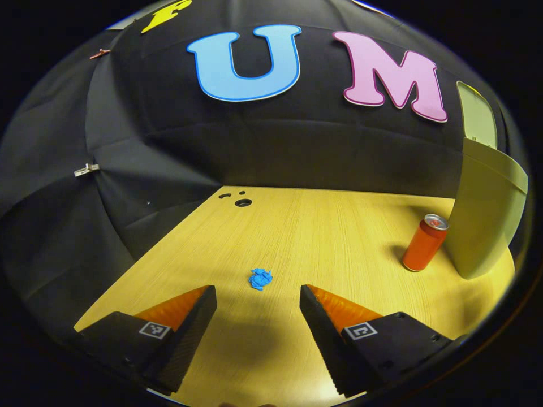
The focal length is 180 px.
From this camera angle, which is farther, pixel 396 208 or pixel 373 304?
pixel 396 208

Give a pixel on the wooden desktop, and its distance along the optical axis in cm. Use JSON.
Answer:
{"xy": [301, 237], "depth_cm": 37.9}

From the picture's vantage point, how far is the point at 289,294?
9.73 inches

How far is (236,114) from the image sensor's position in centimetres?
46.7

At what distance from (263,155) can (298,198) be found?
184 mm

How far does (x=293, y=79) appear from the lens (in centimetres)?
37.4

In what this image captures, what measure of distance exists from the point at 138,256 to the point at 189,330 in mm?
702

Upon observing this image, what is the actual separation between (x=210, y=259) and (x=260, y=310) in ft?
0.519

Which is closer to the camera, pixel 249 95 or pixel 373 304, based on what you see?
pixel 373 304

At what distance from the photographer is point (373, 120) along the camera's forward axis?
398mm

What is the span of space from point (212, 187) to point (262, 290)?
494 mm

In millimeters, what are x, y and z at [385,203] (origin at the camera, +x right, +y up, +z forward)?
(358, 4, 488)

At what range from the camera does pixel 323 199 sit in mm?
531

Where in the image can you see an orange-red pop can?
(423,243)

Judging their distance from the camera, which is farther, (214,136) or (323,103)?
(214,136)

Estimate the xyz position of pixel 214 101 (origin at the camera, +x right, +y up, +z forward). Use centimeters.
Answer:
(-16.3, 35.1, 44.4)

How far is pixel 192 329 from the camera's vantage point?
7.5 cm

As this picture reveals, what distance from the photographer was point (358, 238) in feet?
1.186

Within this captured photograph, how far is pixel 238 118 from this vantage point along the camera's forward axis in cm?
47.5
